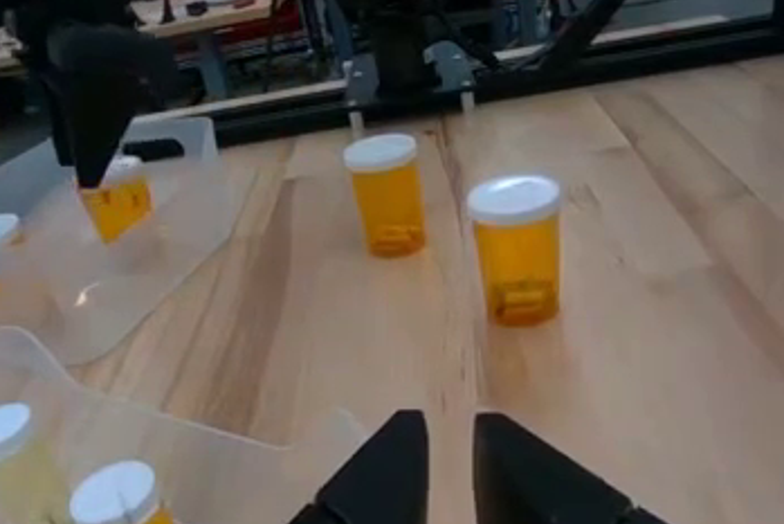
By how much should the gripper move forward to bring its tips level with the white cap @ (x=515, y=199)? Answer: 0.257 metres
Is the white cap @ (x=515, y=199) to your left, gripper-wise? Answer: Nope
